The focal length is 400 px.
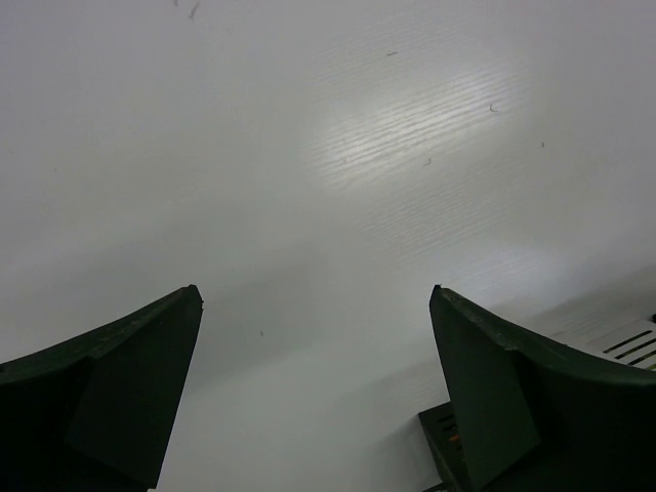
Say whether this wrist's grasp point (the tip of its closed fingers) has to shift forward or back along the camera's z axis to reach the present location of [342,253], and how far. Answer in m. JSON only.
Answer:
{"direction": "forward", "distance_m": 0.192}

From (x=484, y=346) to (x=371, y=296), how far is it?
0.253 meters

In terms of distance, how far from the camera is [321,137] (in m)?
0.326

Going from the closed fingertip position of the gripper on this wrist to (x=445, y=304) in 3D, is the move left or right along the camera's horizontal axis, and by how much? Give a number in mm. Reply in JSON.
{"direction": "right", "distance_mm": 44}

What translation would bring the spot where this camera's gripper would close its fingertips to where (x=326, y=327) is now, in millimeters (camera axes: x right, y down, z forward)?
(2, 52, 200)

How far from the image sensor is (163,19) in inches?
11.82

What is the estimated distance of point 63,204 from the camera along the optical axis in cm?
31.1

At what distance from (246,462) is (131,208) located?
24.3 cm

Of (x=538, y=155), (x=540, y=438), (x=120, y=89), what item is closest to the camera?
(x=540, y=438)

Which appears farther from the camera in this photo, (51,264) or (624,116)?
(624,116)

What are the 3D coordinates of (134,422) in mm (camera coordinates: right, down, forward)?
(-50, 45, 101)

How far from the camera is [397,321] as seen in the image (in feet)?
1.166

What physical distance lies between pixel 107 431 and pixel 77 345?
2.0cm

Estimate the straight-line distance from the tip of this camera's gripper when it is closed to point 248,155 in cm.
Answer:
20.4

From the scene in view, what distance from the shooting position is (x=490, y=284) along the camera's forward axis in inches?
14.17

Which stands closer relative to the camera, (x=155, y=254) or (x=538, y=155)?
(x=155, y=254)

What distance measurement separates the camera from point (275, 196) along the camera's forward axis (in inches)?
12.92

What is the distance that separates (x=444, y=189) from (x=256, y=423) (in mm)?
263

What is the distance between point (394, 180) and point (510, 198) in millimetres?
107

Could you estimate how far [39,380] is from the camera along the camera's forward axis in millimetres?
69

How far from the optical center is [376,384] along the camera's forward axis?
14.26 inches

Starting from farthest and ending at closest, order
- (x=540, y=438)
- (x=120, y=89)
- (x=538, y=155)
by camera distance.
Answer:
1. (x=538, y=155)
2. (x=120, y=89)
3. (x=540, y=438)

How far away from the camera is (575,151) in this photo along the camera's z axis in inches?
13.82

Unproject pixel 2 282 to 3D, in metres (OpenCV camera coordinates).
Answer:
(-0.261, 0.029, 0.315)

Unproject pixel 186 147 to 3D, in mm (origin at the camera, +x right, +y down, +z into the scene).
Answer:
(-115, -78, 315)

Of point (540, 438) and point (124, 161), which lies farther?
point (124, 161)

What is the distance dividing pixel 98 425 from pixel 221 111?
10.74 inches
